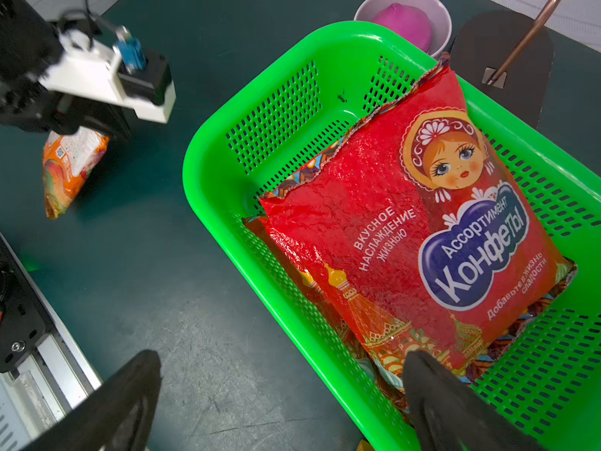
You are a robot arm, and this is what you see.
what's the in-plane offset to the green basket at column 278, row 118 from the tool tip's line
Reply in plain English.
=> 0.1 cm to the right and 5.5 cm up in the end effector's frame.
Which of the red candy bag at column 416, row 220 and the orange bag at column 72, row 173 has the smaller distance to the fingertips? Reply in plain English.
=> The nearer one: the red candy bag.
Measured only along the gripper's pointing direction, how far away from the fingertips is the green basket? Reply in plain English.
=> Something like 26.1 cm.
